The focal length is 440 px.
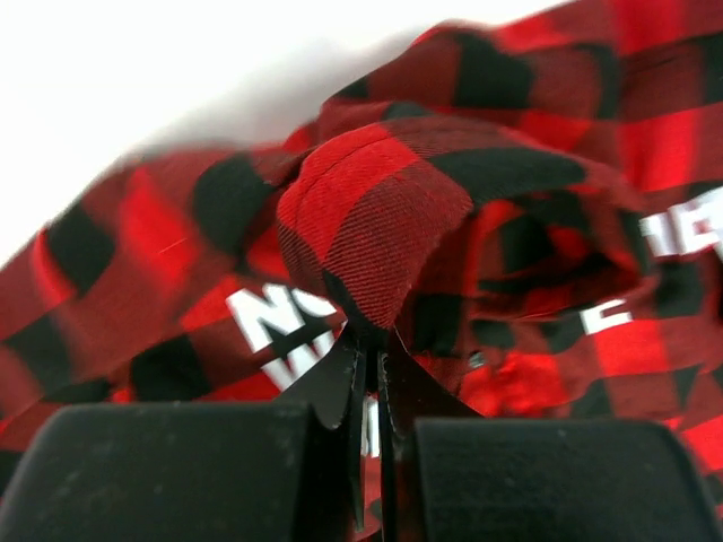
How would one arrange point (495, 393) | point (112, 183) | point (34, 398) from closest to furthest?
point (112, 183)
point (34, 398)
point (495, 393)

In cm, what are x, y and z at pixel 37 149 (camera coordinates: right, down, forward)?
(-16.5, -6.1, 21.8)

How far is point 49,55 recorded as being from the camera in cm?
20.7

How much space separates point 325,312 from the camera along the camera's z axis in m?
0.268

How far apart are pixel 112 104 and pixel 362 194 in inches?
7.33

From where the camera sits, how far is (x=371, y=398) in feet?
0.336

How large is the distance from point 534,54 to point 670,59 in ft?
0.237

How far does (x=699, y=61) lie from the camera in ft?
0.692

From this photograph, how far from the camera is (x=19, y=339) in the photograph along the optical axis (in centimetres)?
23.9

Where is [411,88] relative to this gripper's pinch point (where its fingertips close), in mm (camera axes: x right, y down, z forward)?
(18, -99, 43)

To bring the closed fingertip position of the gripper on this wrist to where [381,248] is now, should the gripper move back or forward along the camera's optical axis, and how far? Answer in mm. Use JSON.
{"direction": "back", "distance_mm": 54}

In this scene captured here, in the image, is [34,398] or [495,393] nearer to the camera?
[34,398]

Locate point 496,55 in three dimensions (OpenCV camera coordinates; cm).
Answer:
(5.6, -9.4, 19.1)

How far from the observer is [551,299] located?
247 millimetres

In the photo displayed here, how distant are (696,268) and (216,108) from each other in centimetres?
28.6

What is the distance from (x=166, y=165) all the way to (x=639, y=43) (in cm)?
24.7

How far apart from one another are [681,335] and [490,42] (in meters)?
0.221

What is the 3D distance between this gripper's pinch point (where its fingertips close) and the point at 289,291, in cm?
12.1

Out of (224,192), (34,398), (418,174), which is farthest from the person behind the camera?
(34,398)

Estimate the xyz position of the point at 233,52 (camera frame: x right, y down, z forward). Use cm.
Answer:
(-6.7, -11.0, 21.9)

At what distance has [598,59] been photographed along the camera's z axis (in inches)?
8.44

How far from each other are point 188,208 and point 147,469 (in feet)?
0.642

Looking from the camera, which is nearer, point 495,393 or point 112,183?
point 112,183

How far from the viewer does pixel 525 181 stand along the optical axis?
0.319 ft

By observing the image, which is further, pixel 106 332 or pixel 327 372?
pixel 106 332

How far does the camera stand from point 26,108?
0.212 metres

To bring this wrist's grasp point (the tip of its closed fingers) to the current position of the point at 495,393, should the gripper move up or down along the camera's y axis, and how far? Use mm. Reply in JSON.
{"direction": "down", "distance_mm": 64}
